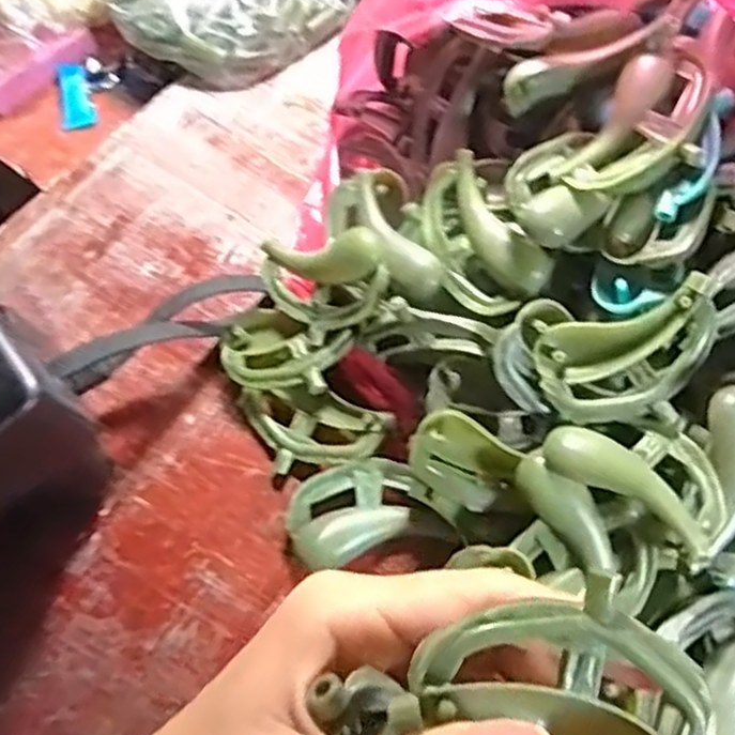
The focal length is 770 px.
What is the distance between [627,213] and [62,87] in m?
0.323

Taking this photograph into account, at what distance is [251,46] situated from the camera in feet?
1.300

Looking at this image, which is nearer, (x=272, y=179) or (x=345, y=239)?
(x=345, y=239)

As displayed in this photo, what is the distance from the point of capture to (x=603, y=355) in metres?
0.275

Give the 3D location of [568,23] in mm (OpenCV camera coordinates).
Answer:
(77, -132, 281)

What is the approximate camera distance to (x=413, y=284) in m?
0.306

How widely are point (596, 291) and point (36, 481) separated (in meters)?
0.210

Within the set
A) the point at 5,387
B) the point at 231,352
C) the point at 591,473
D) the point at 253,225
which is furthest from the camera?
the point at 253,225

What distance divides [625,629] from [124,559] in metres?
0.222

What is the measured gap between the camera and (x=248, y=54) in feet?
1.305

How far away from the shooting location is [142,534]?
329mm

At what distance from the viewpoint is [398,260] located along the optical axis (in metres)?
0.306

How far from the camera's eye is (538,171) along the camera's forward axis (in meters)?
0.282

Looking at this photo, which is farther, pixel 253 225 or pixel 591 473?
pixel 253 225

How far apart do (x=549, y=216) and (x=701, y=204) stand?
0.054 meters

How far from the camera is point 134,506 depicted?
1.098 feet

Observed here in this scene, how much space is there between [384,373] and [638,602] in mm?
131

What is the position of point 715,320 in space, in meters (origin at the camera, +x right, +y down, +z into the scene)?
(0.125, -0.017, 0.266)

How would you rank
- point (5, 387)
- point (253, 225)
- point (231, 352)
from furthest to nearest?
point (253, 225) > point (231, 352) > point (5, 387)

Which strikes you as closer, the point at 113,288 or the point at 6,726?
the point at 6,726

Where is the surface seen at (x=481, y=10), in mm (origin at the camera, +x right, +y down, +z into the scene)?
(43, -134, 276)

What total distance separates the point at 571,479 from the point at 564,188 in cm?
10.7

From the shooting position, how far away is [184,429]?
344mm
